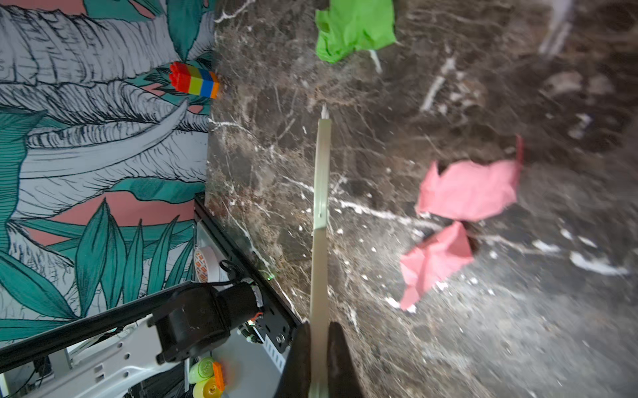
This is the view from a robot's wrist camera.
Please tell me the depth of point (x=277, y=289) as seen from the camera. Give it in mm. Answer: approximately 373 mm
Which of point (x=521, y=74) and point (x=119, y=30) is the camera farther from? Answer: point (x=119, y=30)
checking depth order, point (x=71, y=245) or point (x=75, y=68) nearer the camera? Answer: point (x=75, y=68)
Point (x=361, y=288) — depth? Give it in mm. Answer: approximately 255 mm
please estimate depth for point (x=366, y=186)
Give it in mm. Answer: approximately 233 mm
